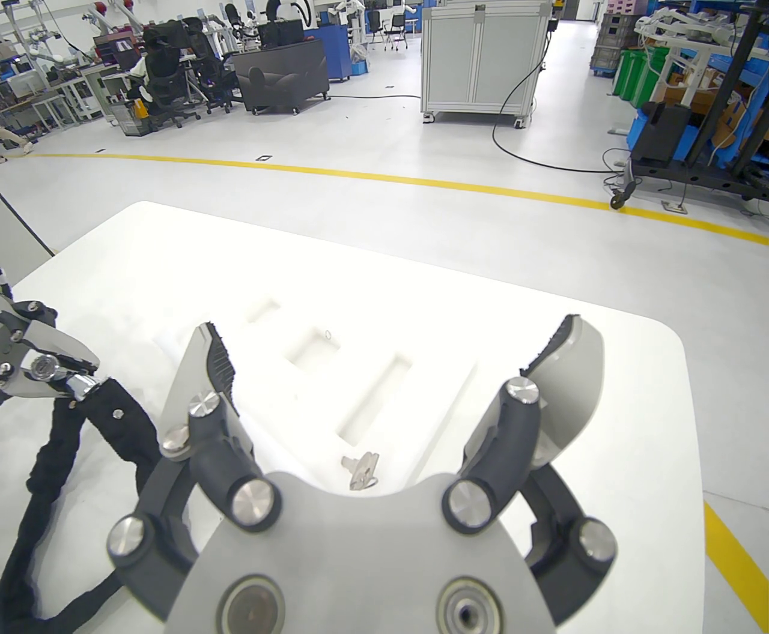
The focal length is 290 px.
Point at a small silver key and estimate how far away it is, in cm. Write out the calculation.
Position in the image: (360, 471)
Opposite edges: (359, 458), (365, 488)
Apparent size = sqrt((365 - 359)^2 + (488 - 458)^2) = 31 px
Real size ≈ 2.2 cm
Depth = focal length * real size / apparent size = 290 * 2.2 / 31 = 20.6 cm
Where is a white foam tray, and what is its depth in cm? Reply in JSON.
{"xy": [445, 391], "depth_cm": 24.7}
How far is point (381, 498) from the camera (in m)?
0.059
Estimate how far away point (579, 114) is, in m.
2.592
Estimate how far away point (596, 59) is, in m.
3.708
